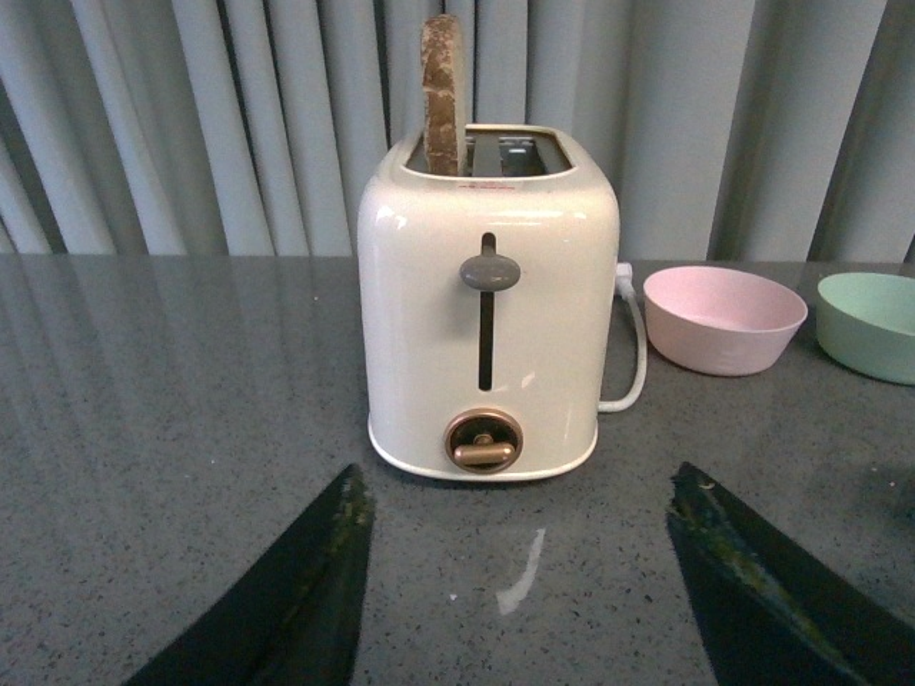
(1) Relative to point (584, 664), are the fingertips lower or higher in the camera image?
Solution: Higher.
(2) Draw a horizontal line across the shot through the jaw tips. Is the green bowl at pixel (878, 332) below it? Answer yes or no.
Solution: No.
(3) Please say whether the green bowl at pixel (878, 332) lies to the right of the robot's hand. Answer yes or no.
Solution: Yes.
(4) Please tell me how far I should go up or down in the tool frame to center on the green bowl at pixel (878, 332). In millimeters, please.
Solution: 118 millimeters down.
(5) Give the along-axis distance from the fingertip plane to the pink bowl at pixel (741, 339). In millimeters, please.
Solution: 265 millimeters.
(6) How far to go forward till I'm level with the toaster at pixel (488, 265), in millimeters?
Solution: 140 millimeters.
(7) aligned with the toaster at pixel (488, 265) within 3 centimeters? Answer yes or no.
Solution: Yes.
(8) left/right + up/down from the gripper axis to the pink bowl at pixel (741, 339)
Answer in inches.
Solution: 7.4 inches right and 4.7 inches down.
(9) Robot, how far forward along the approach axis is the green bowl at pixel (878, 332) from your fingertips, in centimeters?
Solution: 27.4 centimeters.
